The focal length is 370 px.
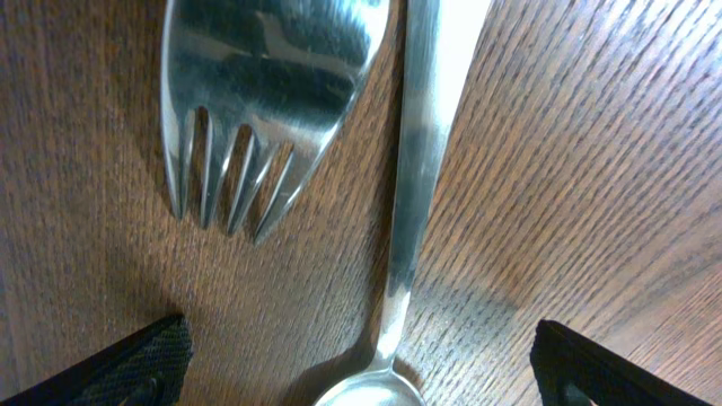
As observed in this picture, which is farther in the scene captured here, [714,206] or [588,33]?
[714,206]

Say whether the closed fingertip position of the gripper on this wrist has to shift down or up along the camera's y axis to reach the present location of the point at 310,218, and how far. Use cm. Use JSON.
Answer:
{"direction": "up", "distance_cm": 3.1}

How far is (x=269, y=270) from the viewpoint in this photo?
0.088m

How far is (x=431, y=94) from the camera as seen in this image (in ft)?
0.220

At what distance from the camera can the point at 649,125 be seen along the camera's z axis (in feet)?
0.248

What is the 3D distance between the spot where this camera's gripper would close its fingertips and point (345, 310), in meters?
0.007

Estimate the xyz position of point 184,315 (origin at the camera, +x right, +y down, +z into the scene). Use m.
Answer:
(-0.045, 0.029, 0.094)

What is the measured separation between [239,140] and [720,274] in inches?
5.04

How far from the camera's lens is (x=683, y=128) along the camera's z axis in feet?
0.250

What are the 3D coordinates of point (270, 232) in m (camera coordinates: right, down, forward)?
(-0.020, 0.007, 0.082)

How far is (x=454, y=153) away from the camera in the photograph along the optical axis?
76 mm

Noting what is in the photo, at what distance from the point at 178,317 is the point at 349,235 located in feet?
0.158

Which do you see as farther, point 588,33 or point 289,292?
point 289,292

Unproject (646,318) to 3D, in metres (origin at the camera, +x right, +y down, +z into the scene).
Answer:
(0.084, 0.034, 0.105)

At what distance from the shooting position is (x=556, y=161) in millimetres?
78

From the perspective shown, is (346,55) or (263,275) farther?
(263,275)

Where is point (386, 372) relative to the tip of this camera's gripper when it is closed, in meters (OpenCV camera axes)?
(0.009, 0.015, 0.012)

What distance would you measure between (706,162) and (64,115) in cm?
13.3

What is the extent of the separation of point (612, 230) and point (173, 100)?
0.101 meters

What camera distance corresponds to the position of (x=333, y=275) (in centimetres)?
9.0

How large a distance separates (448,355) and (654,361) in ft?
0.225

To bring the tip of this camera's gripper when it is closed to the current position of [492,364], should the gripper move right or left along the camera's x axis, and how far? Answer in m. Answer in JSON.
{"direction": "right", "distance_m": 0.041}

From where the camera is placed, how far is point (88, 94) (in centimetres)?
6.6

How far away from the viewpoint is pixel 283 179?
0.075 m
